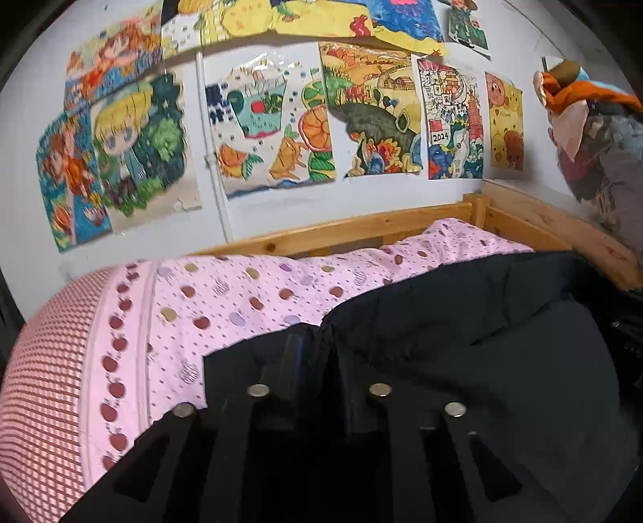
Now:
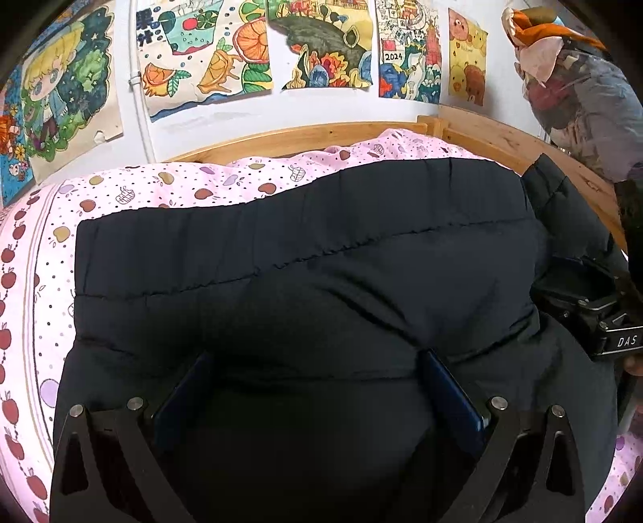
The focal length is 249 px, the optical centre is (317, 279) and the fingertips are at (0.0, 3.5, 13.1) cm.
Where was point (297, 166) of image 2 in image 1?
[359, 270]
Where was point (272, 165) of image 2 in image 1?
[339, 269]
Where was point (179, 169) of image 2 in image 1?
[262, 264]
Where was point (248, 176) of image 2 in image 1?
[321, 278]
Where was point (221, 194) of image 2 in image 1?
[300, 294]
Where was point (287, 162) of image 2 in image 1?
[351, 265]
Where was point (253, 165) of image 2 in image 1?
[324, 267]
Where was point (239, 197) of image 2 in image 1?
[314, 299]
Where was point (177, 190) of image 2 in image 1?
[262, 285]
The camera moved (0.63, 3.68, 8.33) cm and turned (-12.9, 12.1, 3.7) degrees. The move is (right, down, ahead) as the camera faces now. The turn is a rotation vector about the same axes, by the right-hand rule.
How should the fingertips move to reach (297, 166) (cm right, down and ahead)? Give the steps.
In image 1: (359, 270)
Lens distortion: too large to triangulate
Depth by eye ≈ 26.9 cm
Right of the camera ≈ -2.4 cm
Down from the camera ≈ -13.3 cm
From the fingertips = (right, down, depth) - fingertips = (-2.4, -13.3, 26.9) - (0.0, 3.5, 13.1) = (-2.4, -16.8, 13.8) cm
Would the fingertips close on that exact spot? no
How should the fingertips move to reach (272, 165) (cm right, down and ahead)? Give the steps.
In image 1: (339, 269)
Lens distortion: too large to triangulate
Depth by eye ≈ 26.3 cm
Right of the camera ≈ -5.3 cm
Down from the camera ≈ -13.3 cm
From the fingertips = (right, down, depth) - fingertips = (-5.3, -13.3, 26.3) - (0.0, 3.5, 13.1) = (-5.3, -16.8, 13.2) cm
Would the fingertips close on that exact spot? no
